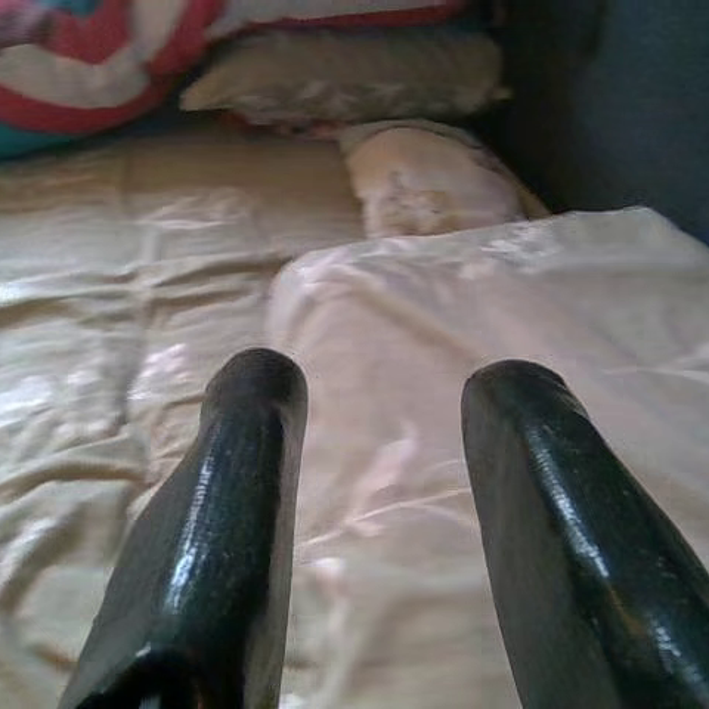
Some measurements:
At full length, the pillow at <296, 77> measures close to 42 centimetres.
